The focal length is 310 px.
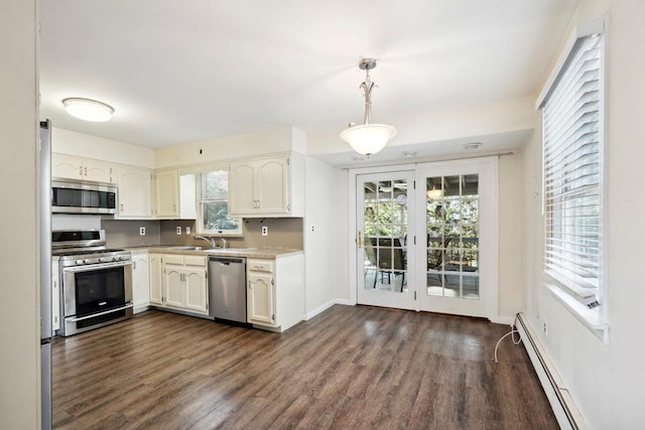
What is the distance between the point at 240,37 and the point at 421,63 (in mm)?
1299

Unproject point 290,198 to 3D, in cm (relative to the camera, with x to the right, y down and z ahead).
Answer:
(-39, -20, 373)

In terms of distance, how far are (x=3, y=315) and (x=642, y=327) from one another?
7.11 ft

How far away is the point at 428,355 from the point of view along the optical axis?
9.34 ft

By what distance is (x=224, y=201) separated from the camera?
458 cm

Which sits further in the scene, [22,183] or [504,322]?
[504,322]

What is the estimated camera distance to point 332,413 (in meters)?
2.02

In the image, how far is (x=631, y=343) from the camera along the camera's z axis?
1138mm

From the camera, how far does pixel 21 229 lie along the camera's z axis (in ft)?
3.49

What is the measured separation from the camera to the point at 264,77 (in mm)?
2467

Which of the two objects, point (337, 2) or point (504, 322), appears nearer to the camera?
point (337, 2)

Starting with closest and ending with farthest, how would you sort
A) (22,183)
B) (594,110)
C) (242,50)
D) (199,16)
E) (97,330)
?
(22,183)
(594,110)
(199,16)
(242,50)
(97,330)

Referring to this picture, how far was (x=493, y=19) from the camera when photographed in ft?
5.81

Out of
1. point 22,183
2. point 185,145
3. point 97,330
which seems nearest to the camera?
point 22,183

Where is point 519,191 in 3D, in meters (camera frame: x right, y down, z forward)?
(2.33, -0.27, 3.62)

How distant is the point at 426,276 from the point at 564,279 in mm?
2280

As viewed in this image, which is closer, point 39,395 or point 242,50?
point 39,395

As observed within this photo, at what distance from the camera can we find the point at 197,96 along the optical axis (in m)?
2.82

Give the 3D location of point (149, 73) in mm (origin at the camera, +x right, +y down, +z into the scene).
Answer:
(-1341, -1102, 2377)

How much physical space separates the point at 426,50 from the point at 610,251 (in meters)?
1.59

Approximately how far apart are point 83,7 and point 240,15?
0.83m

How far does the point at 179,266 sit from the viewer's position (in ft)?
13.6

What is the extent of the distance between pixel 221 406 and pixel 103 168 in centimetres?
366
